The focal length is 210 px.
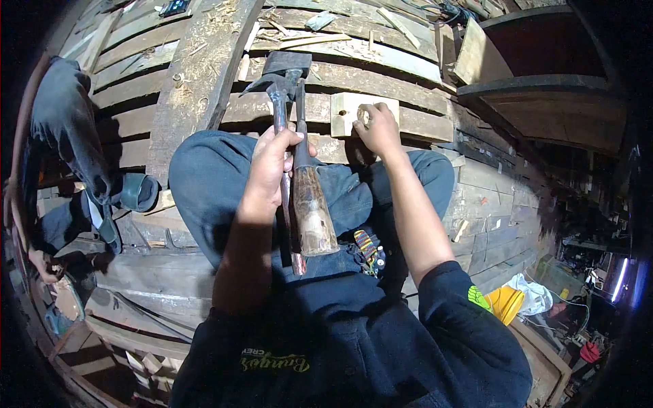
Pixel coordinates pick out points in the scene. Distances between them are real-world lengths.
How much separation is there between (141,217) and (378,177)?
2.419 ft

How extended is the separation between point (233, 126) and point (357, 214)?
407mm

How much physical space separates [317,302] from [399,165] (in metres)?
0.276

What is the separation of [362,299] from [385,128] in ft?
1.046

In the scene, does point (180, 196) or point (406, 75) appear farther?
point (406, 75)

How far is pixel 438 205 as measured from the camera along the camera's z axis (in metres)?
0.428

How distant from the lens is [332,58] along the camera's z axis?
42.8 cm

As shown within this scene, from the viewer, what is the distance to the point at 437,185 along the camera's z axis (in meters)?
0.410

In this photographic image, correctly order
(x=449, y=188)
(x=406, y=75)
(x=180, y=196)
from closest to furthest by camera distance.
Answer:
(x=180, y=196) < (x=449, y=188) < (x=406, y=75)

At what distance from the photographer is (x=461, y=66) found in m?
0.481

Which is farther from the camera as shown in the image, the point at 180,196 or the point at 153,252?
the point at 153,252

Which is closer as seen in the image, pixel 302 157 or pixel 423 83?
pixel 302 157

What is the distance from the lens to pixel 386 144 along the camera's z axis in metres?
0.372

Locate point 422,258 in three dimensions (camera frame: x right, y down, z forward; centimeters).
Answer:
(16.5, 8.3, 31.6)

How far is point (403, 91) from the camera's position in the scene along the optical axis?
487 mm

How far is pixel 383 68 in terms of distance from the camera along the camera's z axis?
0.456 metres

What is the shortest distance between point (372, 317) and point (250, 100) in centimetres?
49.6

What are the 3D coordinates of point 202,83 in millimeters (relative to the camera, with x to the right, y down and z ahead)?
(-235, -243, 302)

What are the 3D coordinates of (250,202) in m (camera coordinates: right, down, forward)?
(-0.098, -0.008, 0.268)

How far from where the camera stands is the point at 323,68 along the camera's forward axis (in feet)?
1.412

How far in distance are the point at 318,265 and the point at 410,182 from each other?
0.760 ft

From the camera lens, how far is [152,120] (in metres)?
0.286

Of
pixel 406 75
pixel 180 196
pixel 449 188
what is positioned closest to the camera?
pixel 180 196
